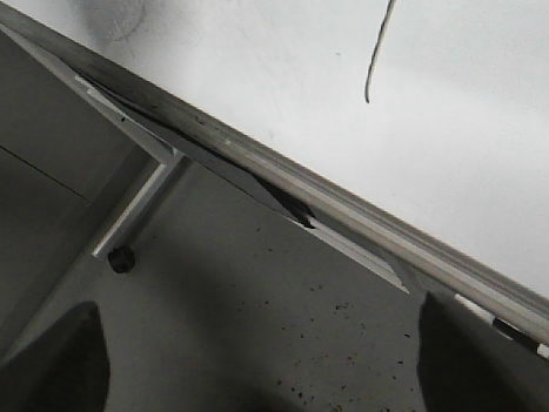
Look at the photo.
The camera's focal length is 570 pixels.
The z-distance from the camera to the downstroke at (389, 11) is 24.1 cm.
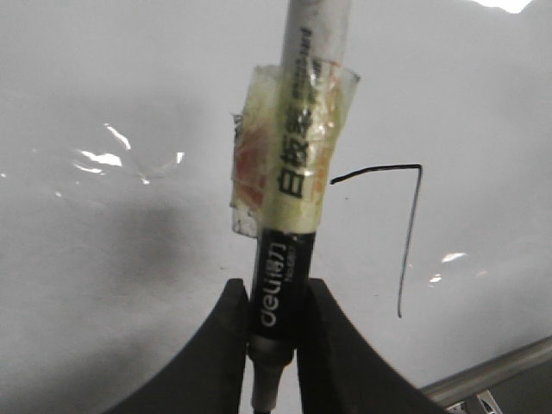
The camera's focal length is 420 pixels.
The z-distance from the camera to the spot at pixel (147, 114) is 15.4 cm.
